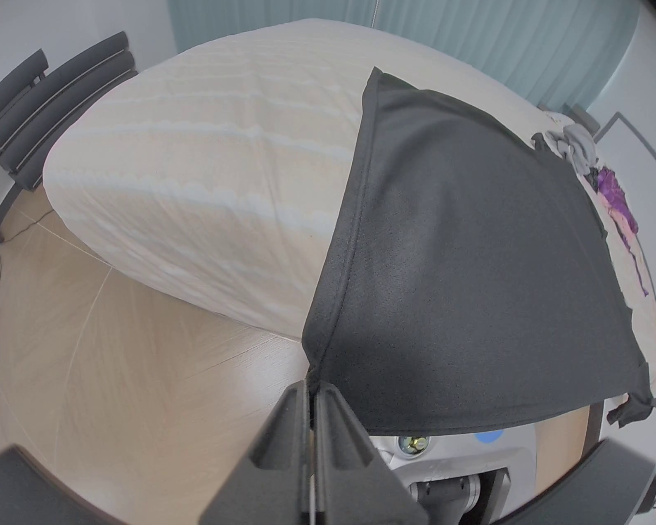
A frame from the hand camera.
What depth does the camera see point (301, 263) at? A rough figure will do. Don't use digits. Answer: Eighteen centimetres.
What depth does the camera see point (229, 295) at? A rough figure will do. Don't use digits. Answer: Twenty-eight centimetres.
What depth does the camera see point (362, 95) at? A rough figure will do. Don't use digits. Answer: Twenty-five centimetres.
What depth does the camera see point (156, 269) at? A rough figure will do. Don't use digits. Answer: Twenty-eight centimetres.
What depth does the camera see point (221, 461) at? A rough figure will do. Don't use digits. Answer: Thirty-four centimetres.
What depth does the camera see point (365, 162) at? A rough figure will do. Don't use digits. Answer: Eighteen centimetres.
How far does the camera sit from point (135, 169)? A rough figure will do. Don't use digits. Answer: Sixteen centimetres.
